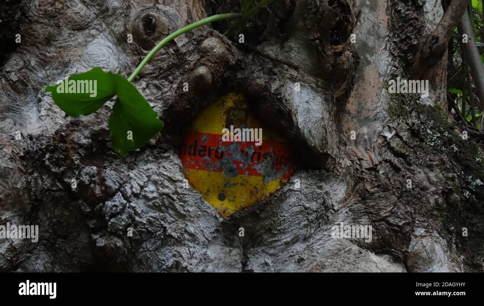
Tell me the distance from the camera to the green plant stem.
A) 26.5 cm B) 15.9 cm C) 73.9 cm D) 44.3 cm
C)
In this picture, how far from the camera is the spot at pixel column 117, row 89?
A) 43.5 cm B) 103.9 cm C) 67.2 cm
C)
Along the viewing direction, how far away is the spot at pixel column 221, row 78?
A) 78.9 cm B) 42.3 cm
A)
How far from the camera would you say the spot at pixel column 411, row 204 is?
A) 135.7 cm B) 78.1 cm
B)
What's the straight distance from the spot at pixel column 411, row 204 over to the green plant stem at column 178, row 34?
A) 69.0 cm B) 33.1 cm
B)
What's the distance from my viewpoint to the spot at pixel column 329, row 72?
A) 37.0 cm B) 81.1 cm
B)
